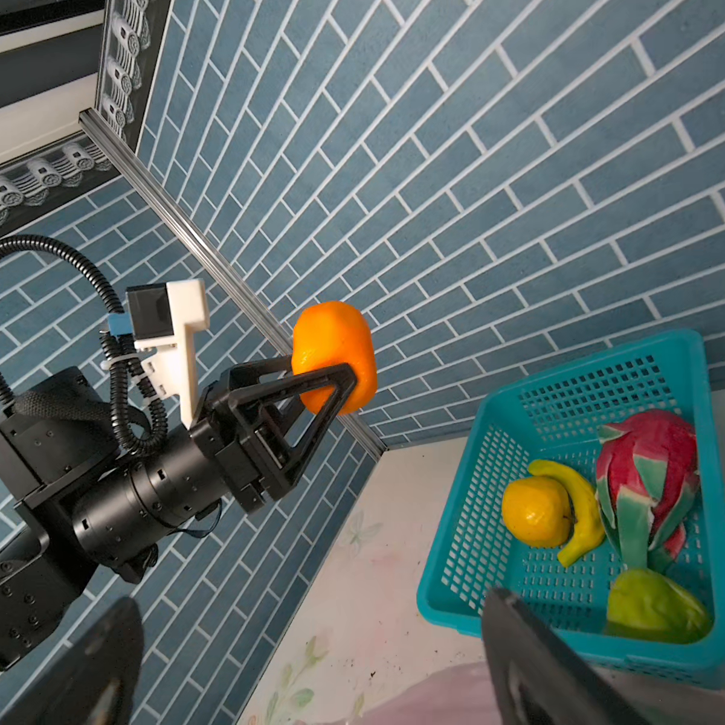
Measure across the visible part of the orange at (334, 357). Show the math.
Real size: about 5.4 cm
Endpoints: (292, 364), (373, 351)
Apparent size = sqrt((373 - 292)^2 + (364 - 351)^2) = 82 px
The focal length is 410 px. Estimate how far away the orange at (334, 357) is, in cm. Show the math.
Depth = focal length * real size / apparent size = 410 * 5.4 / 82 = 27.0 cm
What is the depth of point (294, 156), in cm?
65.8
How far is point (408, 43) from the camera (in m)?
0.478
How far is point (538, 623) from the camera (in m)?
0.080
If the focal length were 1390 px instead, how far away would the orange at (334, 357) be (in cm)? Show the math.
Depth = focal length * real size / apparent size = 1390 * 5.4 / 82 = 91.5 cm
